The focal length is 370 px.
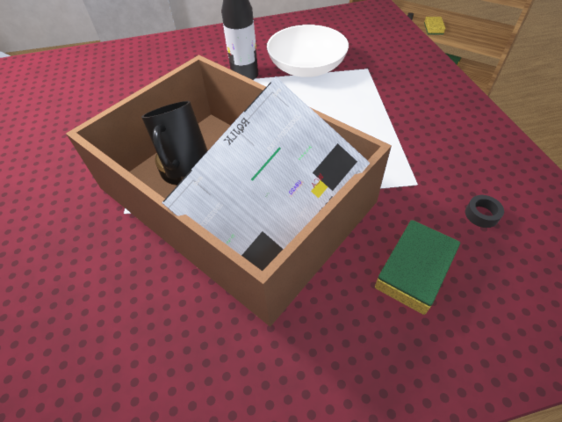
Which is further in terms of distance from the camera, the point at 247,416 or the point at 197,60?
the point at 197,60

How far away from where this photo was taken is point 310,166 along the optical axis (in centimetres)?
46.0

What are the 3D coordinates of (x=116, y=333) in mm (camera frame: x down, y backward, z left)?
(157, -478, 211)

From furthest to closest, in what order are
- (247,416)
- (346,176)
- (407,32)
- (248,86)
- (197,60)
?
(407,32)
(197,60)
(248,86)
(346,176)
(247,416)

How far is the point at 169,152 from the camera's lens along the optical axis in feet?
1.737

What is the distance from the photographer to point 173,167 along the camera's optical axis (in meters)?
0.515

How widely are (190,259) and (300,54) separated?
565 millimetres

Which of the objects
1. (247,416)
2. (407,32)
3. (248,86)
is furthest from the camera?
(407,32)

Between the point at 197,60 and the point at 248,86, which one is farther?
the point at 197,60

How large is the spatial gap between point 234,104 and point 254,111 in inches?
8.84

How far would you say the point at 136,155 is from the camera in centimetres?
64.3

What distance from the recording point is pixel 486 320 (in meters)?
0.471

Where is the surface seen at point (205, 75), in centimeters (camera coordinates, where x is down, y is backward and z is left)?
(-24.1, -66.1, 13.3)

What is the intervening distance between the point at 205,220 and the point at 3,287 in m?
0.326

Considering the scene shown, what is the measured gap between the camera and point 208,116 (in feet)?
2.411

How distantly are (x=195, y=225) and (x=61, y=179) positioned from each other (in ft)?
1.199

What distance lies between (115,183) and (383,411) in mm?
452

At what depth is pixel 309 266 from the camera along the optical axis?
1.571 ft

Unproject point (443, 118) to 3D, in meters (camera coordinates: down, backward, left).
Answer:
(-0.177, -0.712, -0.311)

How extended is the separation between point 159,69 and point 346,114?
446mm

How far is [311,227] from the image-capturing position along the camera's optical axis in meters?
0.421

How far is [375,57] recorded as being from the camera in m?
0.849
